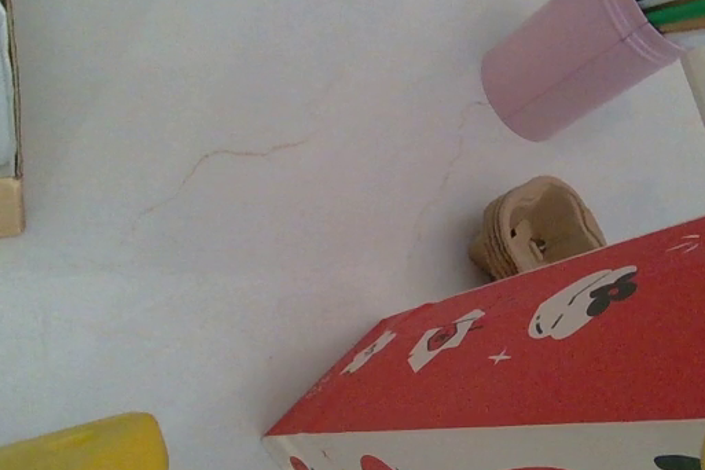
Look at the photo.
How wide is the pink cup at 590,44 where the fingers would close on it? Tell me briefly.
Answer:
95 mm or so.
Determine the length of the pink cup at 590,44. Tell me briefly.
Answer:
Around 151 mm long.
